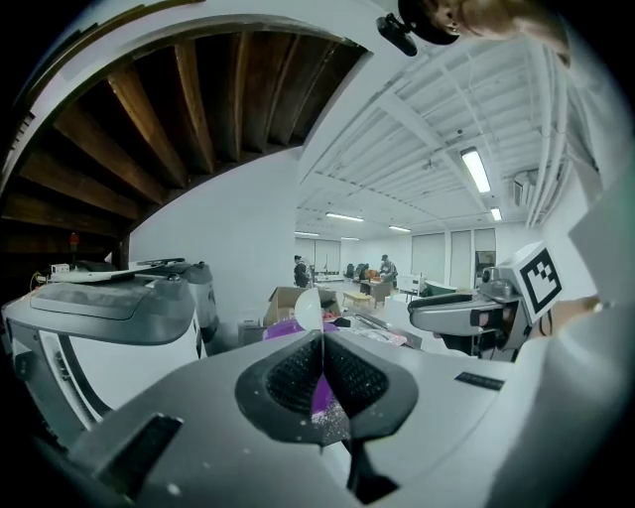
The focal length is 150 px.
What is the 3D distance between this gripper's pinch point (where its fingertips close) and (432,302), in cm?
17.4

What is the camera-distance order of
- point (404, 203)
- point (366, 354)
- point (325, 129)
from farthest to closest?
point (404, 203)
point (325, 129)
point (366, 354)

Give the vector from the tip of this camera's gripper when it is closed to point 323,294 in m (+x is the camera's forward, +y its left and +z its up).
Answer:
(1.184, -0.034, -0.284)

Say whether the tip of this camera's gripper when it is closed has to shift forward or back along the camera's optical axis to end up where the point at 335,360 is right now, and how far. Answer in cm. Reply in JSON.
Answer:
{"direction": "back", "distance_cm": 2.1}

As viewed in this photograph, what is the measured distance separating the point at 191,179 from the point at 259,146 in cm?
72.9

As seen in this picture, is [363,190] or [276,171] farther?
[363,190]

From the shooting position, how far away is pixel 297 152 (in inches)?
63.08

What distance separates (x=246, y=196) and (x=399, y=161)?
6.847 ft

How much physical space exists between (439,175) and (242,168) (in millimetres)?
2800

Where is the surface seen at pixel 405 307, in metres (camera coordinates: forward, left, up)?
(2.667, -1.711, -1.020)

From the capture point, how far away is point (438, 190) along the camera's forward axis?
2.360 meters

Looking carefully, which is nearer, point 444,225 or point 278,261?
point 278,261

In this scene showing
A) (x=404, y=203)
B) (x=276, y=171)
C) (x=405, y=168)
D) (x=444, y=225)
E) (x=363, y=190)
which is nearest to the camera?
(x=276, y=171)

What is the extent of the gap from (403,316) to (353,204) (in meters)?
2.800

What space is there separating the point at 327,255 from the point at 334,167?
11.393 ft

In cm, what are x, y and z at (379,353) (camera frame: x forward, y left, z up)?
(6.7, -3.2, -5.1)

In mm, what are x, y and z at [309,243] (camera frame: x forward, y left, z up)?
(5247, 354, 433)

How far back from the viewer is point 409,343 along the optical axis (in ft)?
1.591

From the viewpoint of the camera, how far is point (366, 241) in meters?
5.395

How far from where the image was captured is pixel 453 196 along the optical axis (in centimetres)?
237.7

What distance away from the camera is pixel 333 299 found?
1.300 meters

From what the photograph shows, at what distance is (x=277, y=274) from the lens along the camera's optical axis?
1.597m

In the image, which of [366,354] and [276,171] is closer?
[366,354]

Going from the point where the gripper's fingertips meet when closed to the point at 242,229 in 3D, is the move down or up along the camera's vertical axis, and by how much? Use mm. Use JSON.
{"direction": "up", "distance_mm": 311}

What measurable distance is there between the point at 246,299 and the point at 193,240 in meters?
0.767

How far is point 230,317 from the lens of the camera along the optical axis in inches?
52.83

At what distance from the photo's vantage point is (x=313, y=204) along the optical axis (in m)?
3.854
